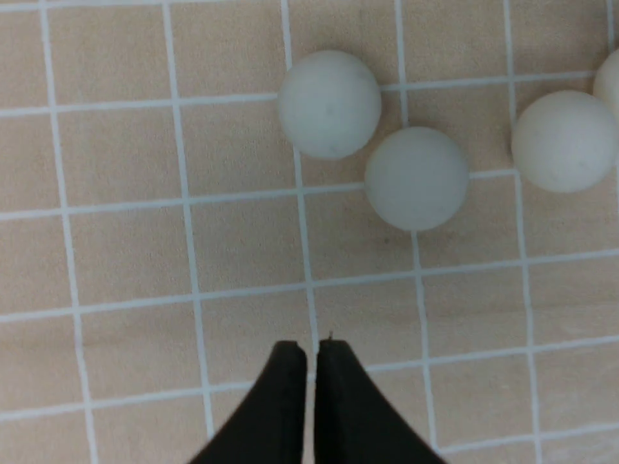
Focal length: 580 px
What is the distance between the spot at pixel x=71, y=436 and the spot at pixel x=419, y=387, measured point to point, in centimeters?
14.6 cm
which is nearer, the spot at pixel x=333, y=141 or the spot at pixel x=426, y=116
the spot at pixel x=333, y=141
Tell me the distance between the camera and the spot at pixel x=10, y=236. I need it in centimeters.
22.7 cm
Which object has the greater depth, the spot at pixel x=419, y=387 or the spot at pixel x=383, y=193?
the spot at pixel x=419, y=387
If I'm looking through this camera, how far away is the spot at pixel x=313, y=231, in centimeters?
24.4 cm
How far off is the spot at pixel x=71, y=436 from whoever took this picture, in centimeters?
23.4 cm
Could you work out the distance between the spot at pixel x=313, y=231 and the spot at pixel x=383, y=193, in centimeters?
3.8 cm
